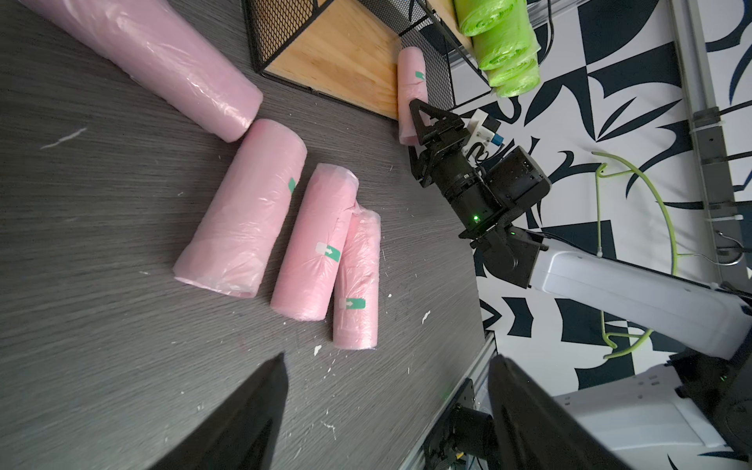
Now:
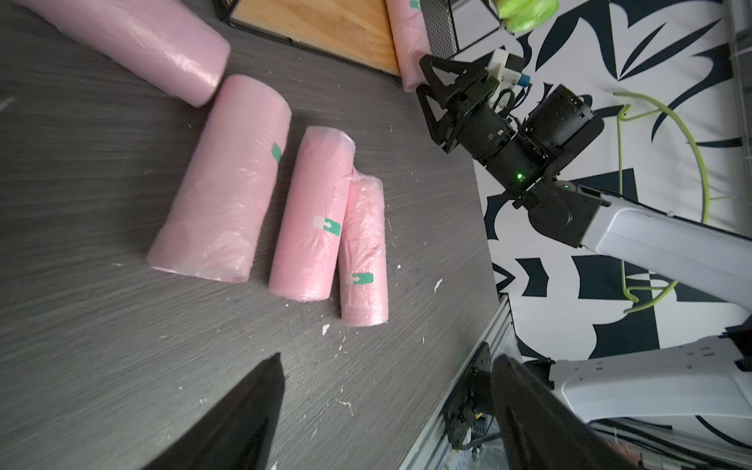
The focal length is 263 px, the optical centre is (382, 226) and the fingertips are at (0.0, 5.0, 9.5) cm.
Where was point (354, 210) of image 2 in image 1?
[353, 240]
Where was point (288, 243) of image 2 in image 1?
[292, 265]
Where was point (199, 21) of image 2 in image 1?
[241, 76]
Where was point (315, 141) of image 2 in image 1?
[323, 177]
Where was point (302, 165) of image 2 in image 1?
[311, 197]
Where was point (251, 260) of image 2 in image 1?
[261, 278]
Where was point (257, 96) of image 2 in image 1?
[280, 138]
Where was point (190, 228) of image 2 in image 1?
[215, 247]
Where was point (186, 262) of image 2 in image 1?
[209, 275]
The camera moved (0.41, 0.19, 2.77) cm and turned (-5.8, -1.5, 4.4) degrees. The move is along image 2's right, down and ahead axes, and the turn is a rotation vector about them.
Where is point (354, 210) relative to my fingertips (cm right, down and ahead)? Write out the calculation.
Match in image 1: (353, 240)
Lens distortion: small
Corrected for the turn = (353, 240) rotated by (5.8, 1.5, -4.4) degrees = (360, 215)
Parallax in x = 360 - 354 = 6 px, too small to triangulate
Depth: about 26.4 cm
Right of the camera = (x - centre x) * depth / focal length = (354 - 382) * 26.4 / 263 = -2.8 cm
Down from the camera = (y - centre y) * depth / focal length = (210 - 226) * 26.4 / 263 = -1.6 cm
From the fingertips = (right, down, depth) - fingertips = (-2.8, -1.6, 26.4) - (0.0, 5.0, 9.5) = (-2.8, -6.6, 16.9) cm
Between the fingers? no
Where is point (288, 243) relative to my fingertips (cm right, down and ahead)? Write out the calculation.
Match in image 1: (292, 265)
Lens distortion: small
Corrected for the turn = (292, 265) rotated by (5.8, 1.5, -4.4) degrees = (303, 244)
Parallax in x = 303 - 288 = 15 px
Pixels from centre = 303 - 382 = -79 px
Depth = (focal length * move right - pixels from centre * move ahead) / parallax = (263 * 0.41 - (-79) * 2.77) / 15 = (107.83 - (-218.83)) / 15 = 326.66 / 15 = 21.8 cm
Right of the camera: about -7.9 cm
Down from the camera: about 1.3 cm
From the fingertips = (right, down, depth) - fingertips = (-7.9, 1.3, 21.8) - (0.0, 5.0, 9.5) = (-7.9, -3.7, 12.3) cm
Between the fingers? no
